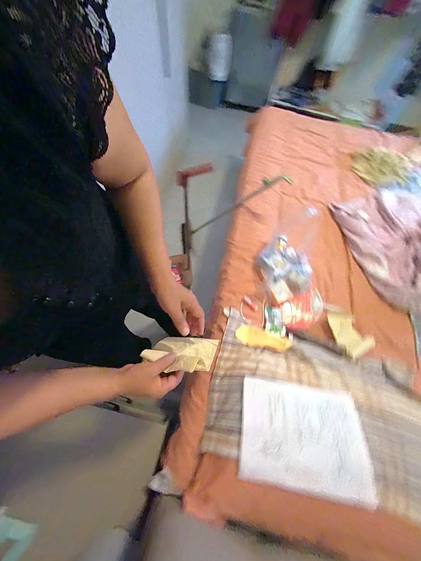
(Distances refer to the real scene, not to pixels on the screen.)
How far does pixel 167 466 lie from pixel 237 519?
0.203 meters

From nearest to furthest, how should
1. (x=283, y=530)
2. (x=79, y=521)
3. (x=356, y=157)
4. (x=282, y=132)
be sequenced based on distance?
(x=283, y=530), (x=79, y=521), (x=356, y=157), (x=282, y=132)

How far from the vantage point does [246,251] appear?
0.904 meters

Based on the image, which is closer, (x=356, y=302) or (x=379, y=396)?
(x=379, y=396)

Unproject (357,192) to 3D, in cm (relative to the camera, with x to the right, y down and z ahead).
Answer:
(90.9, -54.5, 127.4)

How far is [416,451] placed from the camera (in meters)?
0.505

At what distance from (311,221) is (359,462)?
1.002m

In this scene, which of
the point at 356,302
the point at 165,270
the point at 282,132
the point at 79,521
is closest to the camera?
the point at 165,270

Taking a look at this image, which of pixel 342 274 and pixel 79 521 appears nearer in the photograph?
pixel 79 521

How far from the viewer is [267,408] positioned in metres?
0.533

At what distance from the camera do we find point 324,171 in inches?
50.67

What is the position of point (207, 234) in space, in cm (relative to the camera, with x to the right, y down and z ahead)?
(-2.3, -34.1, 152.5)

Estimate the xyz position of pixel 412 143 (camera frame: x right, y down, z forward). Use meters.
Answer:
(1.483, -1.001, 1.510)

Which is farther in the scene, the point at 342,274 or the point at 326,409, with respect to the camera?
the point at 342,274

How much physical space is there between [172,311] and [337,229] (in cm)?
104.7

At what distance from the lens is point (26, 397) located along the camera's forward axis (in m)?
0.297

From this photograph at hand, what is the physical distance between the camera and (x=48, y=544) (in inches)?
20.35

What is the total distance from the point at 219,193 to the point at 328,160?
0.740 metres

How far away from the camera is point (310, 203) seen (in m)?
1.122

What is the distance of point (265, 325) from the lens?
761mm

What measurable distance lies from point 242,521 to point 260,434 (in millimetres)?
189

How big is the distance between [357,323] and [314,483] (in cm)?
68.3

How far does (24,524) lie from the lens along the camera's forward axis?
51.9cm
